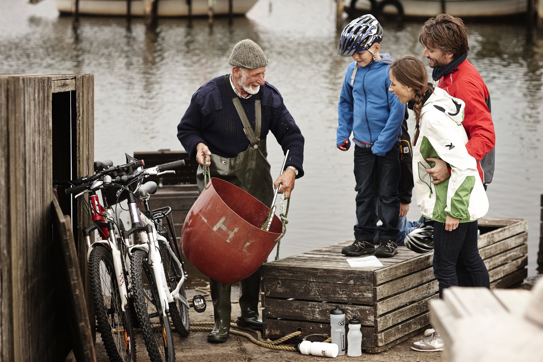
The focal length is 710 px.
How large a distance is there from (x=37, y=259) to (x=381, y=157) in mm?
2372

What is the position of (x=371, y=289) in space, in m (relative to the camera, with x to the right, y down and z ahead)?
(0.60, 0.65, 4.30)

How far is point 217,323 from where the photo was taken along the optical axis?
475cm

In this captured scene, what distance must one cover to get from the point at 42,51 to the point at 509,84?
16704 millimetres

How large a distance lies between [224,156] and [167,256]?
2.58ft

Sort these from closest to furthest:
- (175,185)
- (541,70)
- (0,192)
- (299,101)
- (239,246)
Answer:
(0,192) → (239,246) → (175,185) → (299,101) → (541,70)

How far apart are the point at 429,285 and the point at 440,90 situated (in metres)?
1.45

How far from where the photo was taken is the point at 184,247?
4379mm

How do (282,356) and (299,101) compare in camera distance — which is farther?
(299,101)

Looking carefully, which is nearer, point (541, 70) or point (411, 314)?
point (411, 314)

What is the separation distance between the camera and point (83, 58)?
80.1 feet

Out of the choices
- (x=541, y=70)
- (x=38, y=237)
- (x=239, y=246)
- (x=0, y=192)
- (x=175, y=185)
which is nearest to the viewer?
(x=0, y=192)

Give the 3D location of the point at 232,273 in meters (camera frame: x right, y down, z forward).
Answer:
(-0.23, 0.55, 4.29)

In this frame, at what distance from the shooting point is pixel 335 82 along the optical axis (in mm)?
19219

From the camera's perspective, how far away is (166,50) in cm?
2725

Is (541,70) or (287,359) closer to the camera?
(287,359)

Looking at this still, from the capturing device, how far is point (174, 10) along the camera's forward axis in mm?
41125

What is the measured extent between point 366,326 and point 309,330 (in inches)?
15.2

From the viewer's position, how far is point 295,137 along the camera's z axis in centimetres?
482

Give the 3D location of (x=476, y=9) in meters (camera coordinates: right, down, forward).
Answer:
(10.39, -8.68, 36.12)

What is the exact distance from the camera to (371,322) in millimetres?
4332

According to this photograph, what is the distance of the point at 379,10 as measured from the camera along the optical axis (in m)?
38.8

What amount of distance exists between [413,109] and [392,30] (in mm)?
30573
